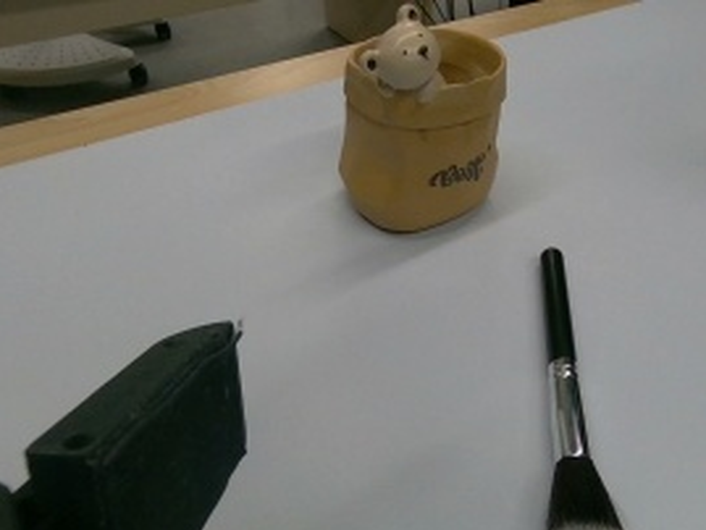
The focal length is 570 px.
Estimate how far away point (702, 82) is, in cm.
44.5
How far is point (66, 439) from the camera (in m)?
0.064
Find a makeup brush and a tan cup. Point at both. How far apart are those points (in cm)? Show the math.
Makeup brush: at (581, 526), depth ≈ 17.9 cm
Tan cup: at (418, 150), depth ≈ 26.5 cm
Gap in the image plane ≈ 15.2 cm
Depth gap = 26.5 - 17.9 = 8.6 cm
Distance = √(gap in the image plane² + depth gap²) = √(15.2² + 8.6²) = 17.5 cm
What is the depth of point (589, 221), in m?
0.314
